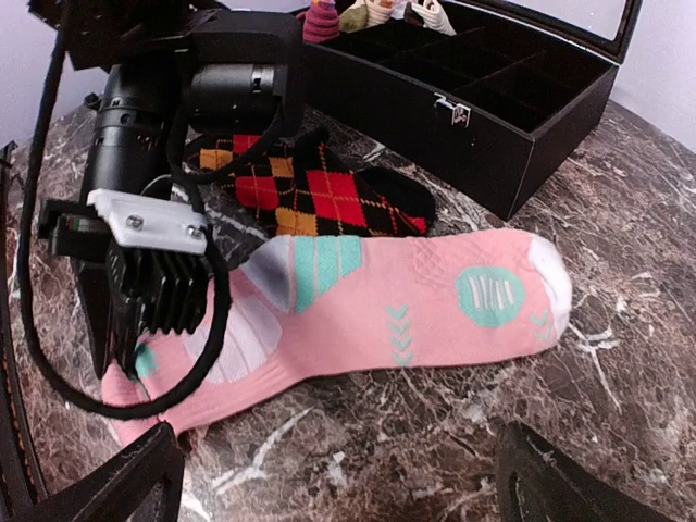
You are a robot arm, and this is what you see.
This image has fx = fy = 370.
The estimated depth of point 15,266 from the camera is 27.5 centimeters.
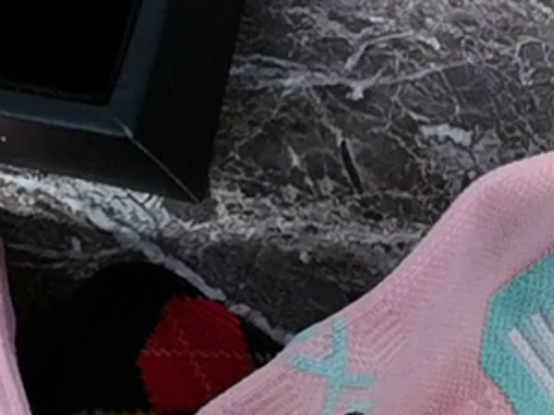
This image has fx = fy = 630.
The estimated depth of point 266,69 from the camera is 19.6 centimeters.
